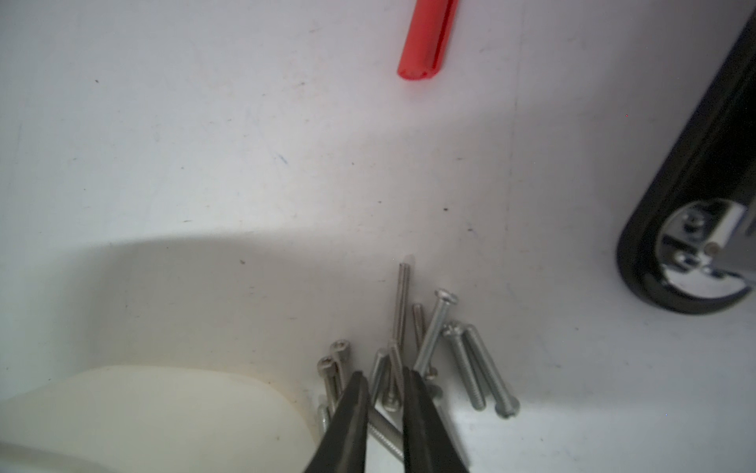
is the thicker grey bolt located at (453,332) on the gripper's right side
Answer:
Yes
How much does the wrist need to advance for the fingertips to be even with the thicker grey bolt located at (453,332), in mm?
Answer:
14 millimetres
